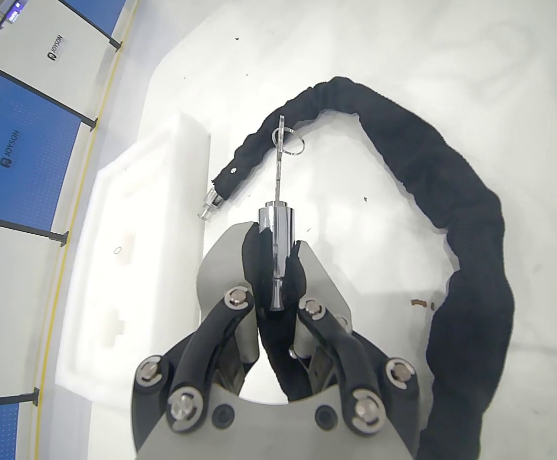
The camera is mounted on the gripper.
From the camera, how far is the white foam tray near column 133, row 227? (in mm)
about 291 mm
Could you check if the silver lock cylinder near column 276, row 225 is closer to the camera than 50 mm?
no
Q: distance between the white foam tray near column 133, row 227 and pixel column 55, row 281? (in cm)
about 284.2 cm
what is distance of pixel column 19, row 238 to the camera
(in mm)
about 2081 mm
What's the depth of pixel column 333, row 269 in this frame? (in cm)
about 17.0 cm
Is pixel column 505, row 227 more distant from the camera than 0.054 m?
yes
